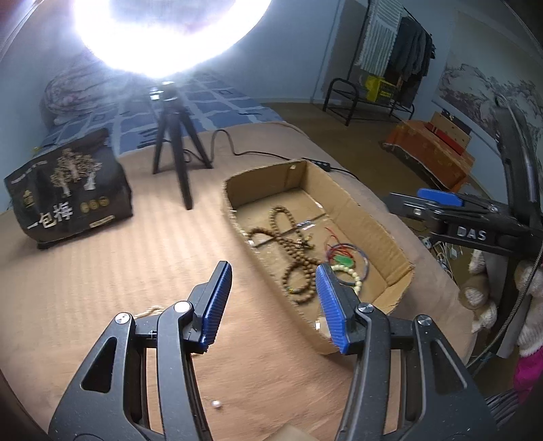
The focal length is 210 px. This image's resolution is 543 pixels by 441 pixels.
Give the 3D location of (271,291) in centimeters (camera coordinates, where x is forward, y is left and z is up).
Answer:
(25.1, 0.1, -9.7)

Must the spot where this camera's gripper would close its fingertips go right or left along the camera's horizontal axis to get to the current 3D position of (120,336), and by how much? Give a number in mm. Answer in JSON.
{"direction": "left", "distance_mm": 58}

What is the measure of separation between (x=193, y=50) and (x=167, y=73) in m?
0.047

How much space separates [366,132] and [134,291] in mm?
1952

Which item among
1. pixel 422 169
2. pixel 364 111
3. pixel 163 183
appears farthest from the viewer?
pixel 364 111

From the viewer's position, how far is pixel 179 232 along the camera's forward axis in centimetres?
29.0

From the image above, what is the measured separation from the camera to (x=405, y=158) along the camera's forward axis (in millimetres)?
1367

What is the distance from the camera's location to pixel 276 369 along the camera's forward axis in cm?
18.6

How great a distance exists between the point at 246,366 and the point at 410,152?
5.512 ft

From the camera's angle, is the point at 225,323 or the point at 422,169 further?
the point at 422,169

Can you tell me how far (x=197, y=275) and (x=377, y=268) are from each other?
26.3 cm

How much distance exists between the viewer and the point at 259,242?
293mm

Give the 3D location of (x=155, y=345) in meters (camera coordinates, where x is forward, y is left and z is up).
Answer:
(0.063, 0.047, -0.053)

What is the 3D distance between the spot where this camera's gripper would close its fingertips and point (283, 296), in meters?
0.089

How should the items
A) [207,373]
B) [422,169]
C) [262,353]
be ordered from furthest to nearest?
[422,169] > [262,353] > [207,373]

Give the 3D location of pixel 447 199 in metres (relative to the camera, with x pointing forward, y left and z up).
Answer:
(0.170, -0.193, 0.016)

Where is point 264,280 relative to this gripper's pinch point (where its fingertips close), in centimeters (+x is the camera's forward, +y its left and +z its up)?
(13.0, 1.0, -5.0)

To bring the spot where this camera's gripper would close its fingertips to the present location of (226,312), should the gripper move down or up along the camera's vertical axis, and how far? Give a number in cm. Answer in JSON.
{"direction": "down", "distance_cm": 8.2}

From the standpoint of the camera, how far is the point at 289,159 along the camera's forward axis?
0.464 m

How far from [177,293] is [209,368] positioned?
0.332ft

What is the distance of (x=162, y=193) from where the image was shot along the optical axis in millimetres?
338

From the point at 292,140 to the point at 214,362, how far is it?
20.81 inches

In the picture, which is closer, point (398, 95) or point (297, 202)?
point (297, 202)

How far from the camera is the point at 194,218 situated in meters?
0.313

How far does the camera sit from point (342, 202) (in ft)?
1.058

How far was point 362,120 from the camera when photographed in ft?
6.114
